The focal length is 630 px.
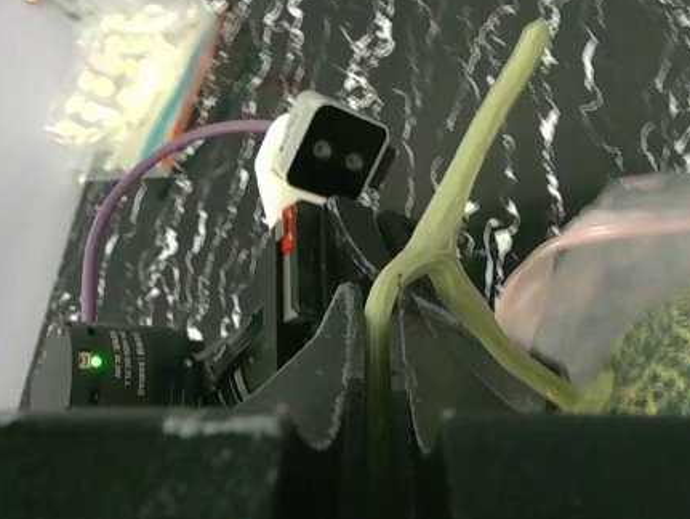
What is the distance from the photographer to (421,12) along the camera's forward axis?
0.67 m

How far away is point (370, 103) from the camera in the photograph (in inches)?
26.34

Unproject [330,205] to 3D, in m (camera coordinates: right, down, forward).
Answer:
(-0.006, -0.022, 0.256)

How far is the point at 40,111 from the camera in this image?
3.172ft

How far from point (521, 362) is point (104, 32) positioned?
925 mm

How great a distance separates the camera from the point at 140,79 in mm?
898

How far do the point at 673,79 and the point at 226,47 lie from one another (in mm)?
596

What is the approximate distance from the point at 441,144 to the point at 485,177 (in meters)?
0.06

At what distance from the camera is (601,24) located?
20.94 inches

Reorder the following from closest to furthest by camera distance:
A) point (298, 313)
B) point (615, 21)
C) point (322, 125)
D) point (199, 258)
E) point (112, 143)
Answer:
point (298, 313), point (322, 125), point (615, 21), point (199, 258), point (112, 143)

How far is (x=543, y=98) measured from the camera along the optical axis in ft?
1.79

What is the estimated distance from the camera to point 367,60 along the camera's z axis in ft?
2.27

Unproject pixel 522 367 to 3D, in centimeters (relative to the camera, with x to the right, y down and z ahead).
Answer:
(5.0, 3.1, 17.7)

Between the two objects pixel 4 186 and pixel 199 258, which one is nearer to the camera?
pixel 199 258

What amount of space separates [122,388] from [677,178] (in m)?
0.40

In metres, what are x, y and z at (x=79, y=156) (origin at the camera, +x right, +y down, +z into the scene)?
(-0.408, -0.160, 0.980)

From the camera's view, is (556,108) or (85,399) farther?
(556,108)

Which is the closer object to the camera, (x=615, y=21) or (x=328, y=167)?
(x=328, y=167)

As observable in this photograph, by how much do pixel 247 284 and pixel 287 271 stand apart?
17.60 inches

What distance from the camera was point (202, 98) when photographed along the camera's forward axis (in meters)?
0.86

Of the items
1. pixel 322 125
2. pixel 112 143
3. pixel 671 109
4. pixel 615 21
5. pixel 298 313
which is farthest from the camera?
pixel 112 143

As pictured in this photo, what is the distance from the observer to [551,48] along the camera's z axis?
55.5cm

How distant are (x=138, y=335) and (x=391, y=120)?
42.6 cm
